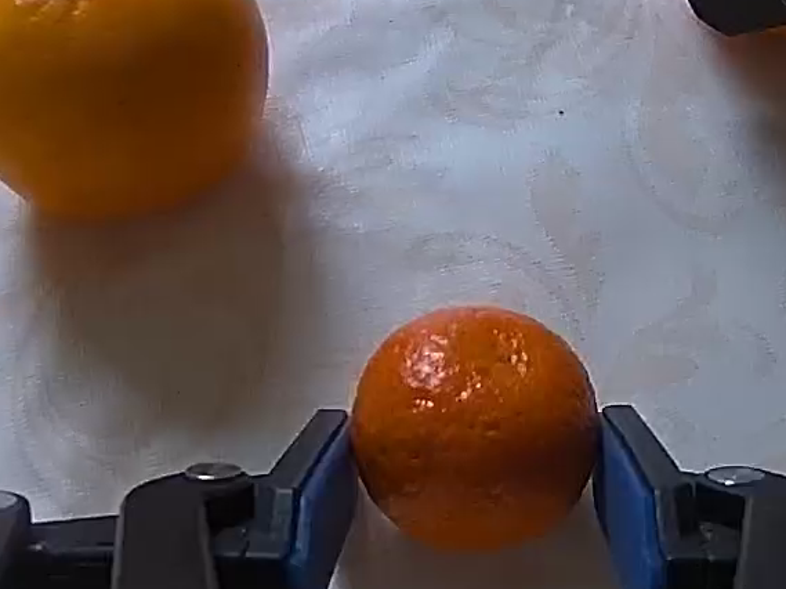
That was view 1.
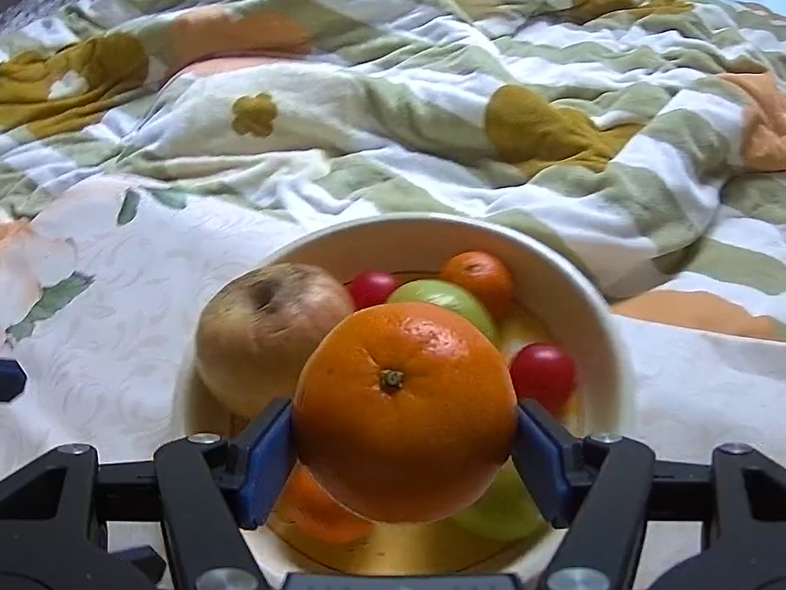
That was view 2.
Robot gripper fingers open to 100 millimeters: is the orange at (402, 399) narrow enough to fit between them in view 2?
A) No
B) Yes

B

